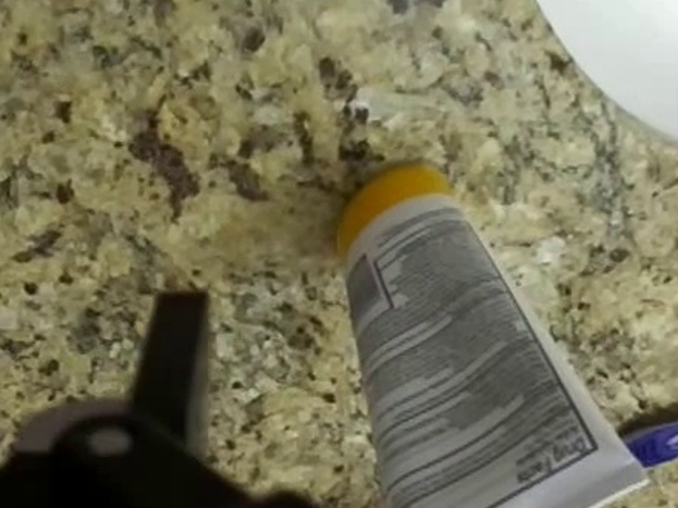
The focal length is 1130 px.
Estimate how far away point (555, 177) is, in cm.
38.8
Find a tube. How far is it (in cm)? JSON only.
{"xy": [466, 370], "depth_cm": 28.1}
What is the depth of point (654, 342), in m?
0.42
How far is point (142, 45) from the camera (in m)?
0.35
